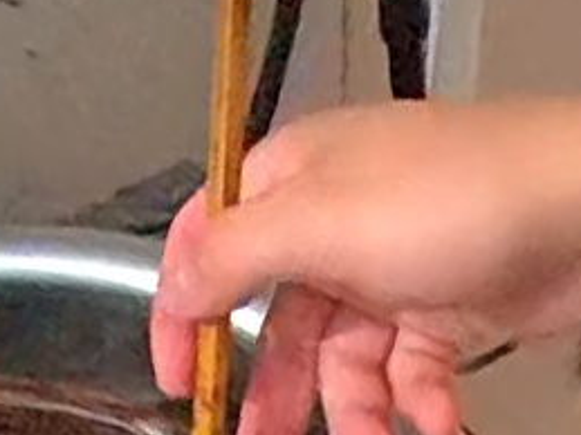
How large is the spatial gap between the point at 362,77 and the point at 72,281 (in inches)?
13.74

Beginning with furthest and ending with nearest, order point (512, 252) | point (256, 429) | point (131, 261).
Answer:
point (131, 261) → point (256, 429) → point (512, 252)

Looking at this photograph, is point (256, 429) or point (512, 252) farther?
point (256, 429)

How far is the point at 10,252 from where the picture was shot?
42.5 cm

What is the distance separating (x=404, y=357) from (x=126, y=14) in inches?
13.71

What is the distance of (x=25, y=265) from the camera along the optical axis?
16.68 inches

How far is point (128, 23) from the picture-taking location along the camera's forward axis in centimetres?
64.2

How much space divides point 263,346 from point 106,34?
324mm

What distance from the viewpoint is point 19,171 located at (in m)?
0.641

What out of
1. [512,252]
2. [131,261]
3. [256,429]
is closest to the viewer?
[512,252]

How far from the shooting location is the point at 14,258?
16.70 inches

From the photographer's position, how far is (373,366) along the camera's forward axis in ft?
1.103

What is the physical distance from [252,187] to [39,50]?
33.9 centimetres

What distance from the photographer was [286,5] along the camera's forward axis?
0.660 m

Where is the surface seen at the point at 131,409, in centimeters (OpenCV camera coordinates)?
(-4.4, 5.3, 36.5)

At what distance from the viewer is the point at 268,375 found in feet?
1.138

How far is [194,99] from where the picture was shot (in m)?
0.674

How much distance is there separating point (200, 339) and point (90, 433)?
57mm

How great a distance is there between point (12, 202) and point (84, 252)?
231 mm

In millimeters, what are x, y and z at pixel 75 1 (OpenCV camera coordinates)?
(-98, -99, 624)

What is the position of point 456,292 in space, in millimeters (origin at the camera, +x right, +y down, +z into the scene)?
(36, 16, 285)
